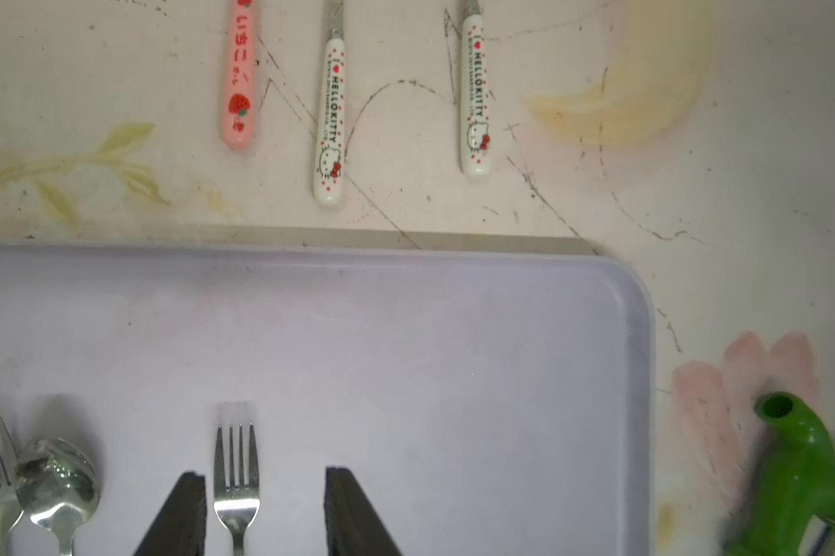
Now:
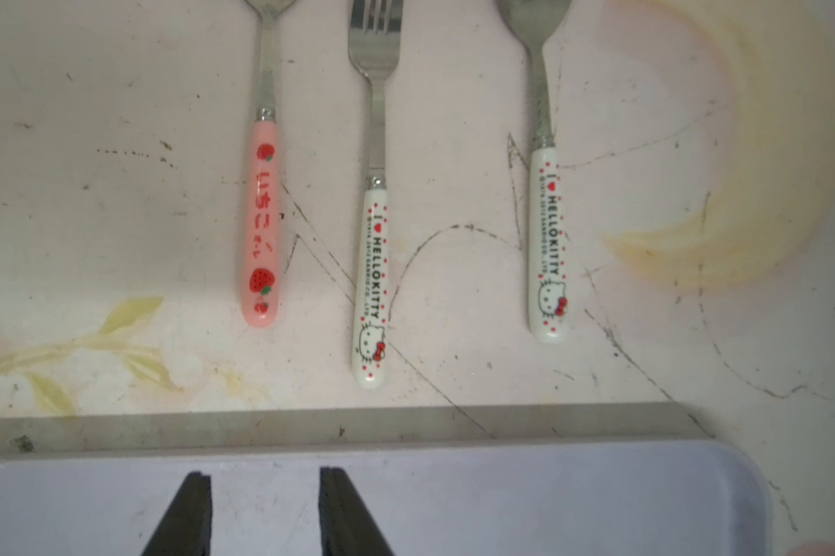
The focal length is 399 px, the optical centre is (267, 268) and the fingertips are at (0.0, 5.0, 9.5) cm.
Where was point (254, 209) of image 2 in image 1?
[234, 46]
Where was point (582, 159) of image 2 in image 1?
[504, 34]
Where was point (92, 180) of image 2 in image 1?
[97, 22]
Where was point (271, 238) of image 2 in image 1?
[248, 71]
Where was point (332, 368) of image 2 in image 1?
[297, 193]
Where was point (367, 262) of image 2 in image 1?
[327, 97]
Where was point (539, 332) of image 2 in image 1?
[468, 169]
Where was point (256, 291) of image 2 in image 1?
[234, 112]
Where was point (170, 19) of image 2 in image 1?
out of view
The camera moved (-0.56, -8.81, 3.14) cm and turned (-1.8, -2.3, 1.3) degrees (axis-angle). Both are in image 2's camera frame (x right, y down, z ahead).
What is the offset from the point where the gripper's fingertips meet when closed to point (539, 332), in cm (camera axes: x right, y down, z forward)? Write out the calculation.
In image 1: (468, 169)
Lens distortion: small
With the camera's turn undone = (468, 169) rotated by (1.8, 2.3, -1.3) degrees = (488, 148)
Parallax in y = 148 − 332 = -184 px
Pixels from centre = 148 − 268 = -120 px
Depth = (focal length × move down − pixels from centre × move ahead) / parallax = (399 × (-8.81) − (-120) × 3.14) / (-184) = (-3515.19 − (-376.8)) / (-184) = -3138.39 / (-184) = 17.1 cm
Right of the camera = (x − centre x) × depth / focal length = (539 − 267) × 17.1 / 399 = 11.7 cm
Down from the camera = (y − centre y) × depth / focal length = (332 − 268) × 17.1 / 399 = 2.7 cm
From the fingertips = (right, down, depth) − fingertips = (11.7, 2.7, 17.1) − (0.0, 5.0, 9.5) = (11.7, -2.3, 7.6) cm
Between the fingers? no
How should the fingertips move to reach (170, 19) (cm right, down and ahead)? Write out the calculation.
In image 1: out of view, so can't triangulate
Depth ≈ 17.4 cm
Right of the camera ≈ -4.2 cm
Down from the camera ≈ -10.2 cm
From the fingertips = (right, down, depth) − fingertips = (-4.2, -10.2, 17.4) − (0.0, 5.0, 9.5) = (-4.2, -15.2, 7.9) cm
Between the fingers? no
